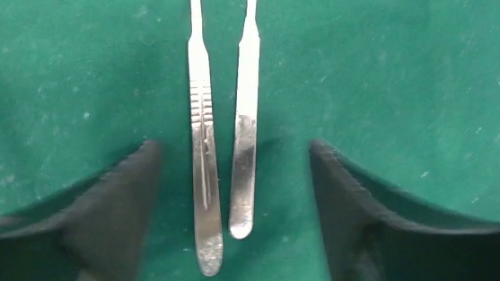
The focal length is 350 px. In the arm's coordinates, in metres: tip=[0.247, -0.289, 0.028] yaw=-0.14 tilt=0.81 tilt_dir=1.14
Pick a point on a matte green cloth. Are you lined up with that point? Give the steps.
Matte green cloth: pixel (396, 21)
Where the gripper would land if it went straight down: (228, 141)
Error right in the picture: about 0.090 m
Error up in the picture: about 0.058 m
Picture right, in the arm's axes = (cos(yaw), sin(yaw)) = (cos(-0.14), sin(-0.14)) = (0.990, -0.140)
Picture up, in the arm's axes = (-sin(yaw), cos(yaw)) = (0.140, 0.990)
Move = error right * picture right + error up * picture up = 0.090 * (0.990, -0.140) + 0.058 * (0.140, 0.990) = (0.097, 0.045) m
Goal = tip + move = (0.247, -0.289) + (0.097, 0.045) = (0.344, -0.244) m
Distance to move = sqrt(0.097^2 + 0.045^2) = 0.107 m
Lined up (within 0.02 m)? 0.107 >= 0.02, so no
